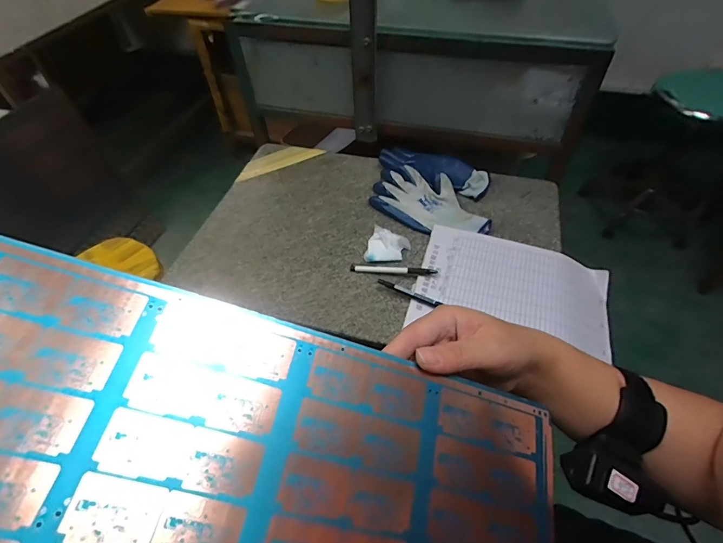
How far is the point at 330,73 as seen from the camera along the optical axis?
73.1 centimetres

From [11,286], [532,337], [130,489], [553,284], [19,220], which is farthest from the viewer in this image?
[19,220]

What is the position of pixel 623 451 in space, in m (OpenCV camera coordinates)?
(0.200, 0.137, 0.306)

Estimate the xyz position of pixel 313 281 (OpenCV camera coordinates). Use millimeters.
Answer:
(-74, 16, 620)

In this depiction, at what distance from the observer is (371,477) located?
223mm

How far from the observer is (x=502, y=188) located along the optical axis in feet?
2.423

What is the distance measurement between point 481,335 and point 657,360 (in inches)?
44.05

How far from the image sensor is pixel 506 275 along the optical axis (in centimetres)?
60.6

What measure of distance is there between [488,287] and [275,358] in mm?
438

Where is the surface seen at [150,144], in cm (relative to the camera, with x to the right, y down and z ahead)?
(-88.8, -53.1, 167.9)

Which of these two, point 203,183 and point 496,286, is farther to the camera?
point 203,183

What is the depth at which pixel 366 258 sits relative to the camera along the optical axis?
634 mm

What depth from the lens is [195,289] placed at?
23.99 inches

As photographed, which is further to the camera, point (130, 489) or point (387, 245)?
point (387, 245)

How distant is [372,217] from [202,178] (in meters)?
1.201

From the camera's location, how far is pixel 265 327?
0.237m

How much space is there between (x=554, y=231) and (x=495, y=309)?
202 mm

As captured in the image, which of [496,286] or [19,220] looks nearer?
[496,286]

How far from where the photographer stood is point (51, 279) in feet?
0.703

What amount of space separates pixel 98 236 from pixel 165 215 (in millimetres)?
419

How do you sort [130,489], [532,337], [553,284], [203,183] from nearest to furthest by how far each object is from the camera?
1. [130,489]
2. [532,337]
3. [553,284]
4. [203,183]

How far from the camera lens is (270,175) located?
791mm

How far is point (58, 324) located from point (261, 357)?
0.343 feet
